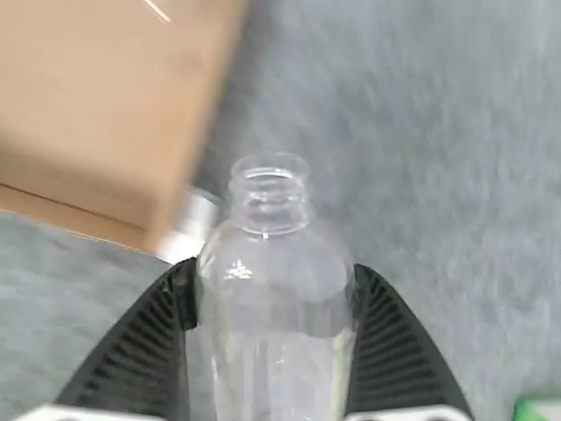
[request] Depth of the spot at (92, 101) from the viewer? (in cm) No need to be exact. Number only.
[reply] 24
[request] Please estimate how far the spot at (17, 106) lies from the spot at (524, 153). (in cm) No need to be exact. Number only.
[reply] 30
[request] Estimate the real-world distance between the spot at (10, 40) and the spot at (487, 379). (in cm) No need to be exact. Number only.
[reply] 35
